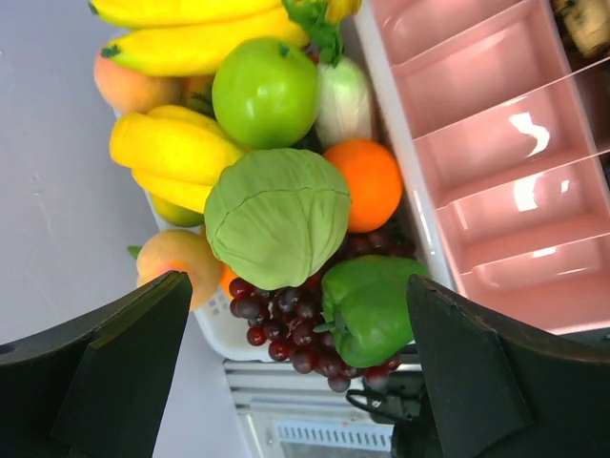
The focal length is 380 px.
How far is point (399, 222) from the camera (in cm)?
32.8
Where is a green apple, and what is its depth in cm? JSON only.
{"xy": [265, 91], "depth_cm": 25.2}
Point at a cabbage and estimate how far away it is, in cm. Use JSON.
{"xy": [277, 215], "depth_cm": 22.0}
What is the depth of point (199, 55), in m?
0.28
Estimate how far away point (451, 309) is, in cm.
10.4
